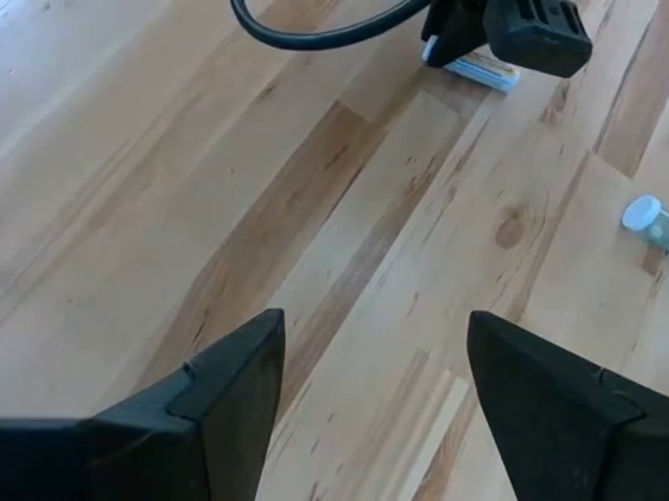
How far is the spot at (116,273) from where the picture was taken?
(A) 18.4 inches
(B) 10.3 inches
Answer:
B
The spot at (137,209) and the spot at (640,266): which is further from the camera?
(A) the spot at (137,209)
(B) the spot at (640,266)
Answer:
B
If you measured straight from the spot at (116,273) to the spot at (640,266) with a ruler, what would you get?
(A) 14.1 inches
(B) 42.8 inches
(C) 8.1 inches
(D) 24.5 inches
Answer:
A
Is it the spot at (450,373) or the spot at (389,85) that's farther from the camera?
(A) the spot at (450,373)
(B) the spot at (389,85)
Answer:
B
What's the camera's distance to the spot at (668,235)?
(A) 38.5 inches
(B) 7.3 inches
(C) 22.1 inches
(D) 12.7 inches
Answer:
D
